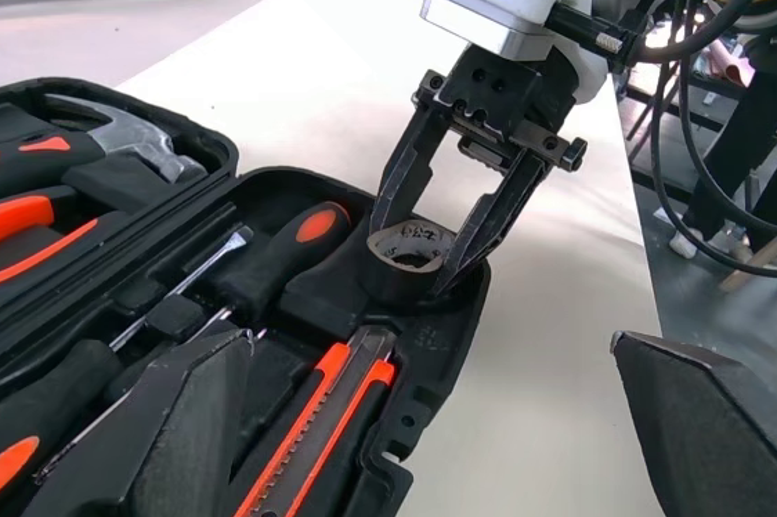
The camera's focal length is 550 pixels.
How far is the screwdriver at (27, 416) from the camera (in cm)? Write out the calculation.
Real size ≈ 2.2 cm
Endpoints: (9, 395), (54, 448)
Size in the image = √((54 − 9)² + (448 − 395)²) = 70 px
Distance = focal length × real size / size in the image = 550 × 2.2 / 70 = 17.3 cm
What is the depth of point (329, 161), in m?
0.33
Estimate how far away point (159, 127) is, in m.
0.31
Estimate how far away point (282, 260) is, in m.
0.25
